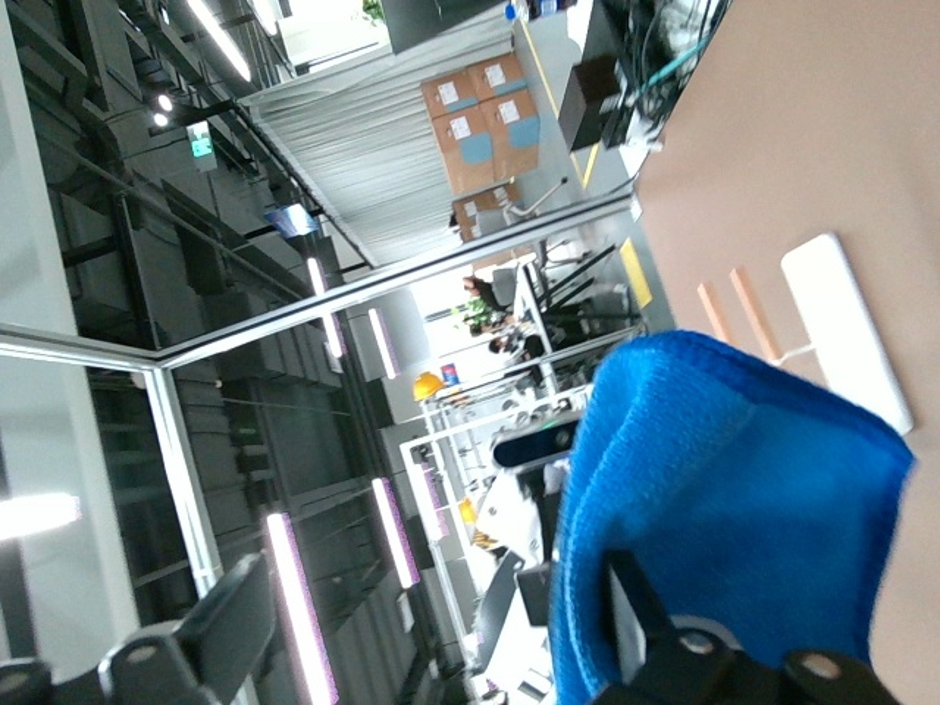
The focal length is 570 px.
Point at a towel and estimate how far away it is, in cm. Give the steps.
Location: (733, 501)
Edge pixels: (561, 503), (882, 575)
Apparent size = sqrt((882 - 561)^2 + (575 - 503)^2) = 329 px
True size: about 8.3 cm
Distance from the camera = focal length * true size / apparent size = 570 * 8.3 / 329 = 14.4 cm
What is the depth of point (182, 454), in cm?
121.0
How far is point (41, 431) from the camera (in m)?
2.302
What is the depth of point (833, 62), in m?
0.565
